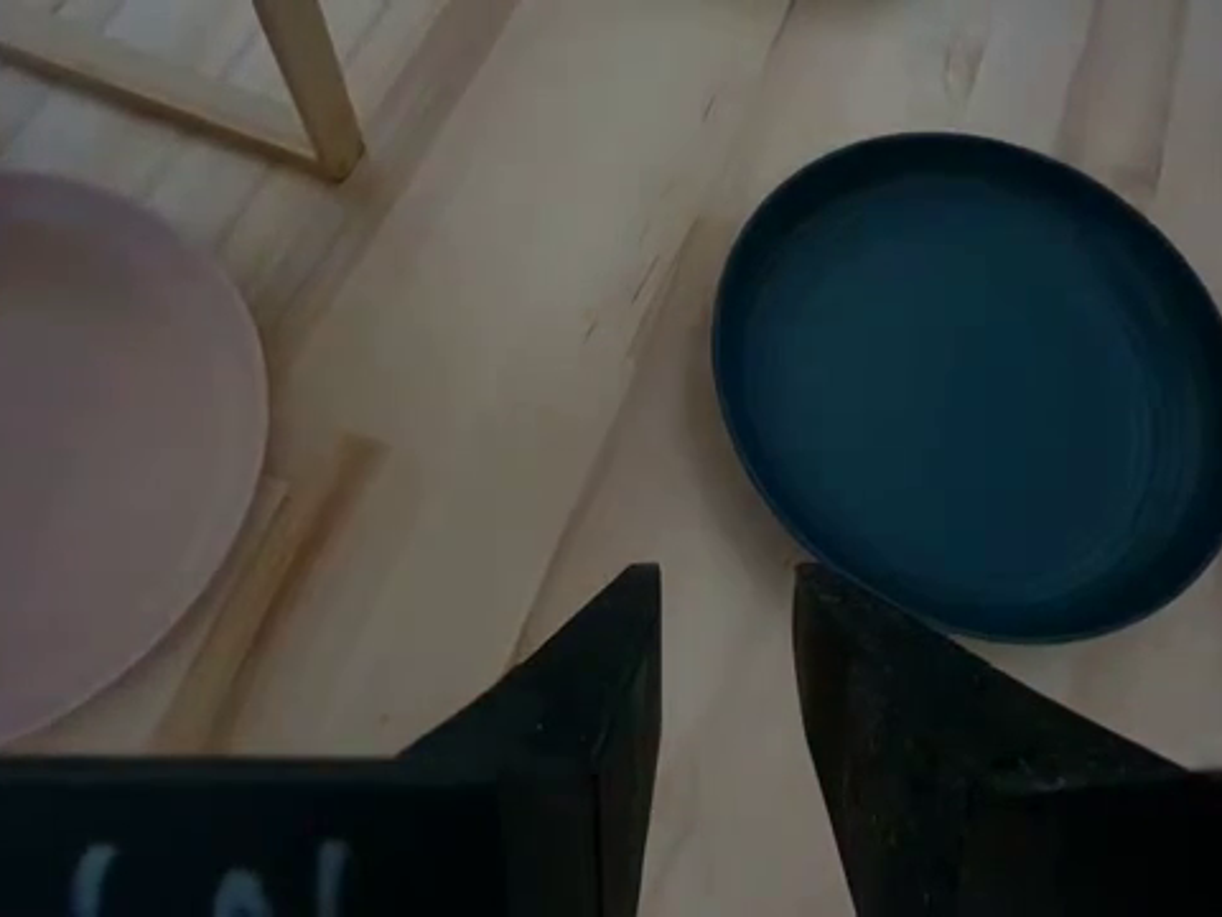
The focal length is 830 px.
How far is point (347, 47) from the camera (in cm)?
34.3
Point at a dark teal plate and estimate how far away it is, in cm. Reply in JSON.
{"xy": [983, 390], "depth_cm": 31.2}
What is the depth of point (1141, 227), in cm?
32.1
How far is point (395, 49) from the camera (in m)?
0.345
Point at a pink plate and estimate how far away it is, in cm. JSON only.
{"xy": [57, 416], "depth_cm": 27.6}
